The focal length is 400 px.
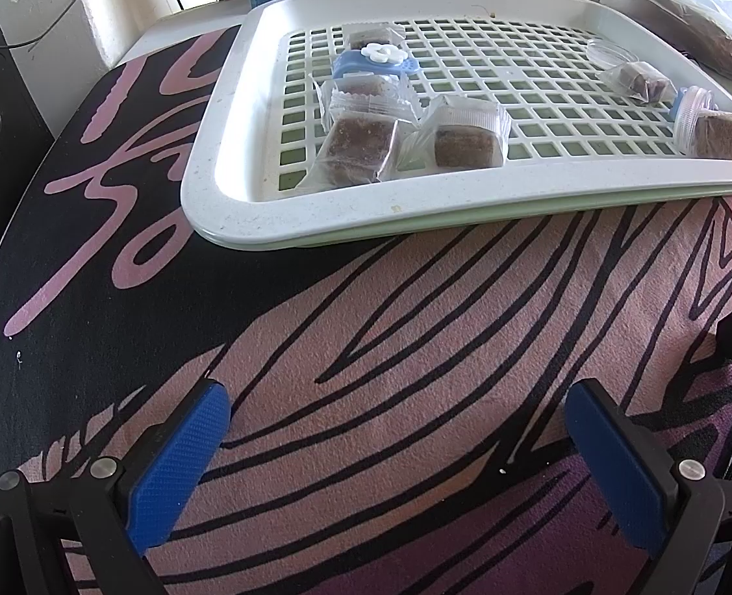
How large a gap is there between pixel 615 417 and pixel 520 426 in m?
0.032

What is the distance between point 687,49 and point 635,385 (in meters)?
0.415

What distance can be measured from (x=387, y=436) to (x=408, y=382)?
0.058 ft

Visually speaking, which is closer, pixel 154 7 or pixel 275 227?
pixel 275 227

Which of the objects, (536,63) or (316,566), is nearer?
(316,566)

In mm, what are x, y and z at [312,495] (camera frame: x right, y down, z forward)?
(-15, 55, 101)

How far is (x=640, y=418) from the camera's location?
0.333 feet

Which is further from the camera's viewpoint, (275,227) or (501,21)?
(501,21)

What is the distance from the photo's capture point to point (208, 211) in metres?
0.112

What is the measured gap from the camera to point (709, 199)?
0.492 feet

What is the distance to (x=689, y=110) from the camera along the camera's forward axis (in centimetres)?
13.0

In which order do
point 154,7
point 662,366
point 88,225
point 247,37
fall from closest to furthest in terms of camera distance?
point 662,366 < point 88,225 < point 247,37 < point 154,7

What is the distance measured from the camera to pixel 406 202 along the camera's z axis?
0.106 metres

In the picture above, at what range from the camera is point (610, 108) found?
0.175m

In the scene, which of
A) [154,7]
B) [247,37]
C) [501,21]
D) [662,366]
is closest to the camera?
[662,366]

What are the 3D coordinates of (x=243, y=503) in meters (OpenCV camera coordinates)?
(-0.036, 0.059, 0.100)

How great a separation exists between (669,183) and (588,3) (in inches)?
10.67

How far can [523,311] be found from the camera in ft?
0.416

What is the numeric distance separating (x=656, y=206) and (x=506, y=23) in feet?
0.665

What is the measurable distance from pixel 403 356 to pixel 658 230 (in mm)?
128

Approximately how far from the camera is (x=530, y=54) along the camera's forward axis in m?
0.214

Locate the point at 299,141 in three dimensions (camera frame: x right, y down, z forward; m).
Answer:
(-0.030, -0.068, 0.165)

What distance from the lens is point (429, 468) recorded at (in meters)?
0.103
